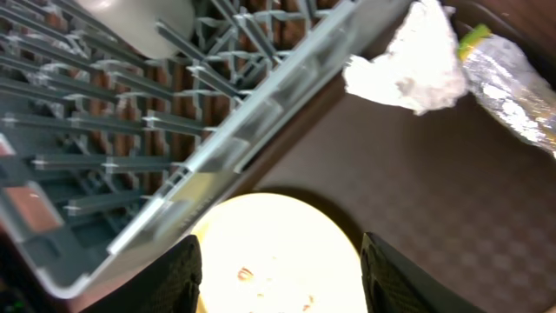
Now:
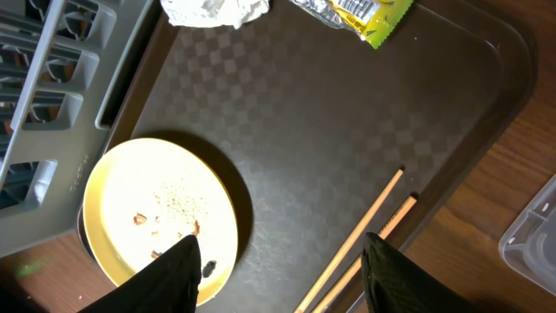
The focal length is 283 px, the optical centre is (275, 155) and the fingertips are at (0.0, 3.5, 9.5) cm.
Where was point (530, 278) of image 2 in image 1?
out of view
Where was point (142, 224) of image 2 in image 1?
[246, 281]
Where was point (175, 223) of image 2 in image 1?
[288, 290]
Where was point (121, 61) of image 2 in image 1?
[288, 115]
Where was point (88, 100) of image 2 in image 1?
[248, 147]
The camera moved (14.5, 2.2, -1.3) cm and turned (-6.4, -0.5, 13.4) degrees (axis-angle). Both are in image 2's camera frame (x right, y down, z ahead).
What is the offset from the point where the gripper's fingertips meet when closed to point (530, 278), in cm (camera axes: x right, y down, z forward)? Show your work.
Match in image 1: out of view, so can't triangulate
Estimated depth ≈ 22.7 cm
Right of the camera ≈ 20.7 cm
Down from the camera ≈ 10.0 cm
From the fingertips = (right, down, depth) - fingertips = (20.7, 10.0, 22.7) - (0.0, 3.5, 9.5) = (20.7, 6.5, 13.2) cm
Between the fingers? no
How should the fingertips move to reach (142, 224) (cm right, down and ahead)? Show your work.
Match in image 1: (246, 281)
Lens distortion: small
Corrected for the turn = (246, 281) rotated by (6.4, 0.5, -13.4) degrees = (275, 248)
Parallax in x = 275 - 142 = 133 px
Pixels from centre = 275 - 275 = 0 px
Depth = (focal length · move right - pixels from centre · move ahead) / parallax = (283 · 14.5 - 0 · (-1.3)) / 133 = (4103.5 - 0) / 133 = 4103.5 / 133 = 30.9 cm
Right of the camera ≈ -14.6 cm
Down from the camera ≈ 7.6 cm
From the fingertips = (right, down, depth) - fingertips = (-14.6, 7.6, 30.9) - (0.0, 3.5, 9.5) = (-14.6, 4.1, 21.4) cm
Between the fingers? no
